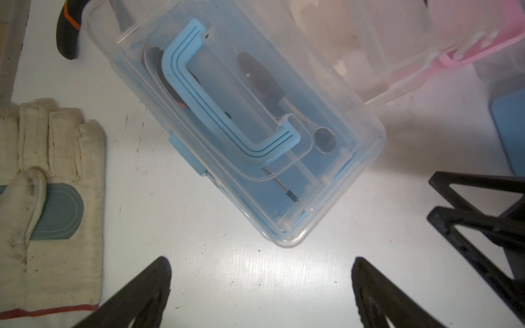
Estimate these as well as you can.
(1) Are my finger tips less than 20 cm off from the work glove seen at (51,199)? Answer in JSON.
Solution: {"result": false}
